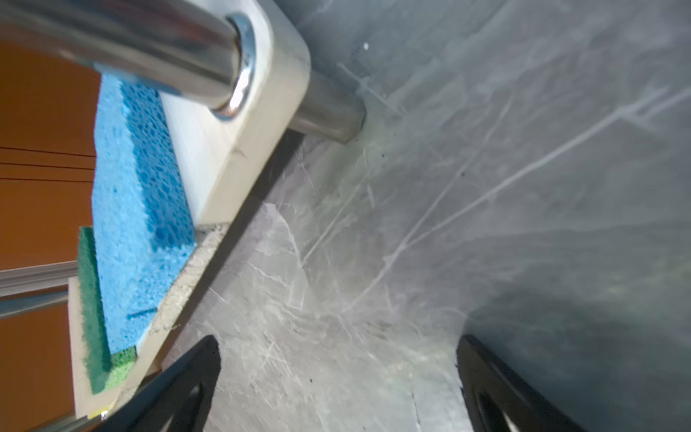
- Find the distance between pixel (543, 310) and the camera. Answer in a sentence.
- The camera is separated from pixel (543, 310) by 8.3 centimeters.
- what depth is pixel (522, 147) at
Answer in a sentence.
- The distance from the camera to pixel (522, 147) is 8.5 centimeters.
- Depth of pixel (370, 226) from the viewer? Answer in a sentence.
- The distance from the camera to pixel (370, 226) comes out to 12.6 centimeters.
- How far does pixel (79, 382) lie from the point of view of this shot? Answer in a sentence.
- Pixel (79, 382) sits 23.4 centimeters from the camera.
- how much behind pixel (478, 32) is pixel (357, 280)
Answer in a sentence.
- Along the viewing axis, pixel (357, 280) lies beyond pixel (478, 32) by 4.0 centimeters.
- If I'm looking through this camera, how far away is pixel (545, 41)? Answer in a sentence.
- In camera coordinates, pixel (545, 41) has a depth of 8.0 centimeters.
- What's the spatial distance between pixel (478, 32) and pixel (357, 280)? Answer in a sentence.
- In the real scene, pixel (478, 32) and pixel (357, 280) are separated by 11.5 centimeters, point to point.
